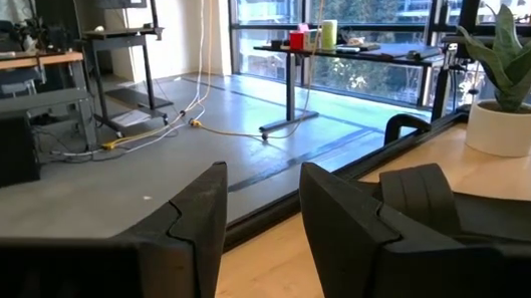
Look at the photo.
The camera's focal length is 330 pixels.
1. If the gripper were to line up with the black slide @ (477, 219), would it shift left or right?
right
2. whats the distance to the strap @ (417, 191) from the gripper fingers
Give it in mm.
313
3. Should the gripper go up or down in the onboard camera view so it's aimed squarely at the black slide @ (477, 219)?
down
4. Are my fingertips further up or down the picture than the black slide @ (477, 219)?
up
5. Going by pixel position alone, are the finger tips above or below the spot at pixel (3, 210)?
above
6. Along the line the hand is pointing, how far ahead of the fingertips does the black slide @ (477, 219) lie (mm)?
196
